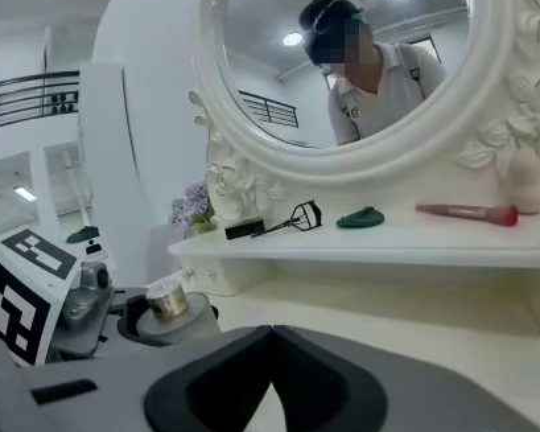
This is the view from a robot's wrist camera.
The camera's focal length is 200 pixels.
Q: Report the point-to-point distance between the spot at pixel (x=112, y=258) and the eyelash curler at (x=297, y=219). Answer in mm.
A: Roughly 1029 millimeters.
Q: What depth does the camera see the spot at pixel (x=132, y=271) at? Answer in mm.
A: Roughly 896 millimeters.
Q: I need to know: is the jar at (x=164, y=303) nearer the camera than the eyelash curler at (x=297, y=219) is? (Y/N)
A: Y.
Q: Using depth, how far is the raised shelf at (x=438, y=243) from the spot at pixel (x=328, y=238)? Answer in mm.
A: Roughly 100 millimeters.
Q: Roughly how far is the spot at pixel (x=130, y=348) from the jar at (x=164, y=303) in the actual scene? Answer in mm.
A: Roughly 43 millimeters.
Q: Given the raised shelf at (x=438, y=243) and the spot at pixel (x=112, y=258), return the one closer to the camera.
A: The raised shelf at (x=438, y=243).
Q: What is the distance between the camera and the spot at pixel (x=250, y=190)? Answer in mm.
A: Roughly 371 millimeters.
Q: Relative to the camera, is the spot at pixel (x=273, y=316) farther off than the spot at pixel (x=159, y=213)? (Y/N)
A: N.
